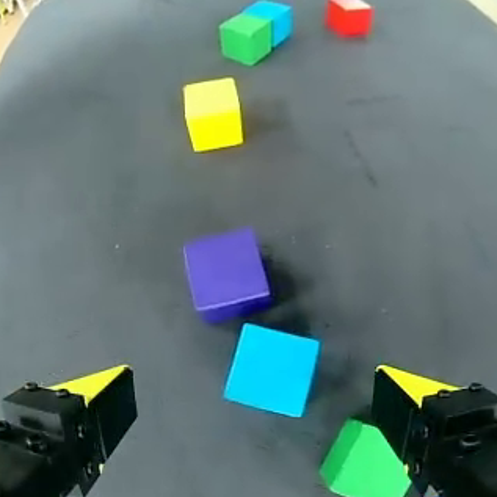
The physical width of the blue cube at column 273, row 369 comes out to three centimetres.
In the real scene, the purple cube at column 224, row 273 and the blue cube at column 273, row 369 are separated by four centimetres, point to point.
